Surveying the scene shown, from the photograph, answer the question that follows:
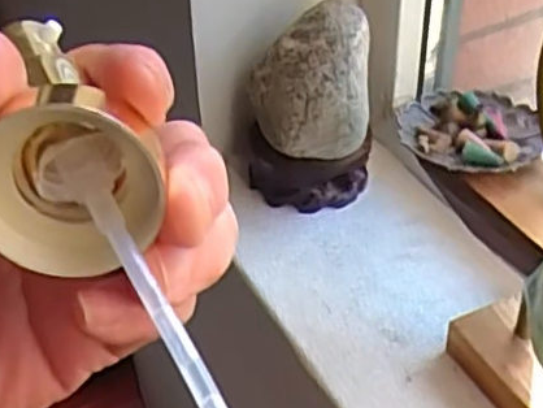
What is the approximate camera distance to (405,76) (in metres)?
0.630

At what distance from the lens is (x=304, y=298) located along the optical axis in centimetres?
53.8

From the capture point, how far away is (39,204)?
0.542 ft

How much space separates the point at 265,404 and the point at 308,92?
31.16 inches

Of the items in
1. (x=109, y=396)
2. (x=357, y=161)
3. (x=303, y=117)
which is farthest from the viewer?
(x=109, y=396)

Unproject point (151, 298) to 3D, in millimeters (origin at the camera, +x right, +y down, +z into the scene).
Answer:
(-22, 17, 151)

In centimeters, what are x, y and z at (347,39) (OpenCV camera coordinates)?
(4.9, -10.7, 53.6)

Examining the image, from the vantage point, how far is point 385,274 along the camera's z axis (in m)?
0.552

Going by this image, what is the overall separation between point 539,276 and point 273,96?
22.7cm

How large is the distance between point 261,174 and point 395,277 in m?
0.124

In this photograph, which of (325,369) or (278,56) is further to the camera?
(278,56)

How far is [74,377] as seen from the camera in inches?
8.15

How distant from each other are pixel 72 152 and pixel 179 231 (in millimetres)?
28

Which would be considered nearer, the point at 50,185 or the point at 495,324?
the point at 50,185

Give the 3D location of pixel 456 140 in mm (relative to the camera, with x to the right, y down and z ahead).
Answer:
(102, -35, 458)

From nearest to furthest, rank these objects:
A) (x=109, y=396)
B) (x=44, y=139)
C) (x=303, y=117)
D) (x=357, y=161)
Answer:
1. (x=44, y=139)
2. (x=303, y=117)
3. (x=357, y=161)
4. (x=109, y=396)

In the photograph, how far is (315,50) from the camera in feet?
1.780

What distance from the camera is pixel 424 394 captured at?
1.579 ft

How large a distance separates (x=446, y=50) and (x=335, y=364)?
0.270 metres

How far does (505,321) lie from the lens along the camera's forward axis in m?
0.491

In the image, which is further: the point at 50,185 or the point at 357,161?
the point at 357,161

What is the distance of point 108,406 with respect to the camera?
4.386 ft

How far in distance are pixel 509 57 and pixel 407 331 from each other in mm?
300
